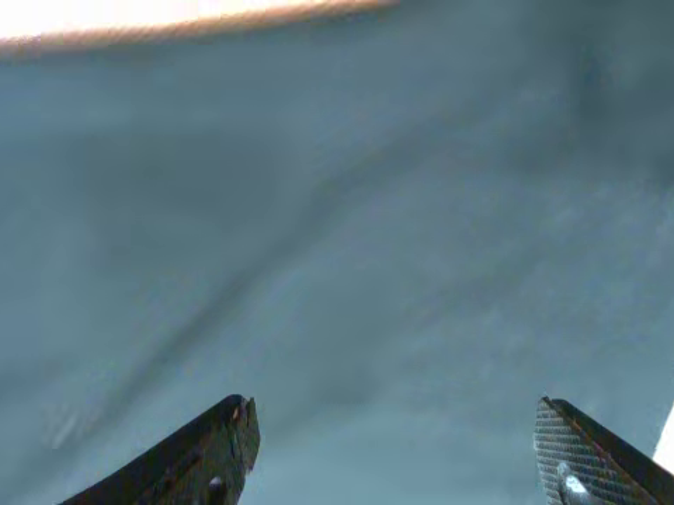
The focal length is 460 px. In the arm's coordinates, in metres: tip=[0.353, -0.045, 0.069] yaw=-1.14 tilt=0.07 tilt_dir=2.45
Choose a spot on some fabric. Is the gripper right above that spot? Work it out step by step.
Fabric: pixel (374, 239)
Where the gripper would land: (411, 248)
Offset right in the picture: about -0.014 m
Offset up in the picture: about 0.003 m
Picture right, in the arm's axes = (cos(yaw), sin(yaw)) = (cos(-1.14), sin(-1.14)) = (0.418, -0.909)
Picture up, in the arm's axes = (-sin(yaw), cos(yaw)) = (0.909, 0.418)
Move = offset right * picture right + offset up * picture up = -0.014 * (0.418, -0.909) + 0.003 * (0.909, 0.418) = (-0.003, 0.014) m
Target = tip + move = (0.353, -0.045) + (-0.003, 0.014) = (0.350, -0.031) m
Distance to move = sqrt((-0.003)^2 + 0.014^2) = 0.014 m
Lined up (within 0.02 m)? 0.014 < 0.02, so yes
